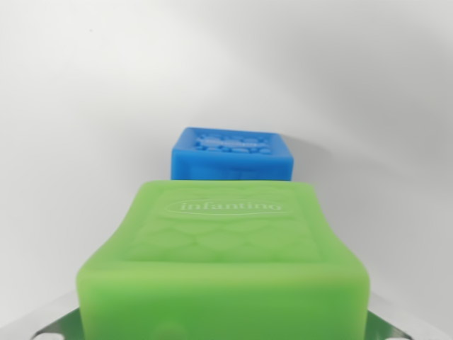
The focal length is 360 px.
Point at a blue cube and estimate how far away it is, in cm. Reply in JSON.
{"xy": [207, 154], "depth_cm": 15.6}
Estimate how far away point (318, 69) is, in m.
0.192
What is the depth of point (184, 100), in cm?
19.8
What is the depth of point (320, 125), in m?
0.201
